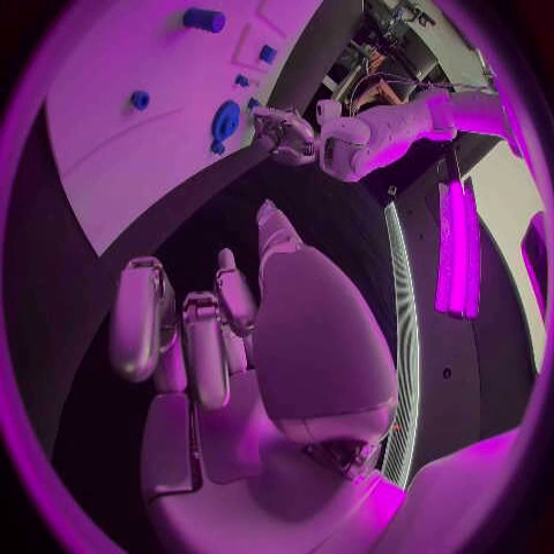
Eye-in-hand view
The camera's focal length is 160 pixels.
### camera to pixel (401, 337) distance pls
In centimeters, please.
115.3 cm.

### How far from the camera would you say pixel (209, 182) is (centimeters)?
31.8 cm.

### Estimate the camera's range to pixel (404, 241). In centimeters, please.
166.4 cm.

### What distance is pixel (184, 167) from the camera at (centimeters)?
20.2 cm.

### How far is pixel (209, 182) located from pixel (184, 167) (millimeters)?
121 mm.

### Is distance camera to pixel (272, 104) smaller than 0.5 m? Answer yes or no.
Yes.

